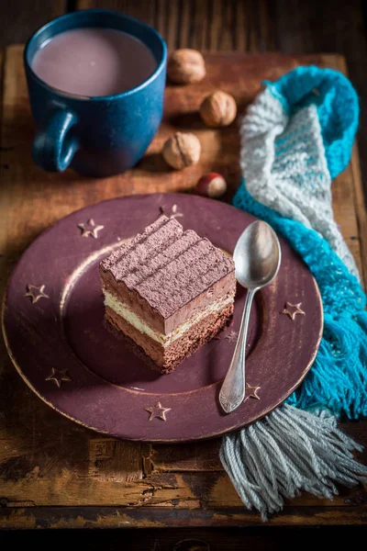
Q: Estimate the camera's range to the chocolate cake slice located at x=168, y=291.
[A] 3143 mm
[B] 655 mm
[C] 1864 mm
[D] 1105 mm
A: [B]
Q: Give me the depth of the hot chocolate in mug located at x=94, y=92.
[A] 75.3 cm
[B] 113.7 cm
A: [A]
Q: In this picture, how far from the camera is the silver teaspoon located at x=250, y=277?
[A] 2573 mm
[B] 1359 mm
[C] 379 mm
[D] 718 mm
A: [D]
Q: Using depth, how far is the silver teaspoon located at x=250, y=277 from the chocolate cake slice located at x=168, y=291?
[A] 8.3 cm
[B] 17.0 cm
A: [A]
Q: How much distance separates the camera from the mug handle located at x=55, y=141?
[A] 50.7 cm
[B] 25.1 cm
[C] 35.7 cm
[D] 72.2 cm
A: [D]
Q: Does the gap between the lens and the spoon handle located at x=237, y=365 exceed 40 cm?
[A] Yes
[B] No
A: [A]
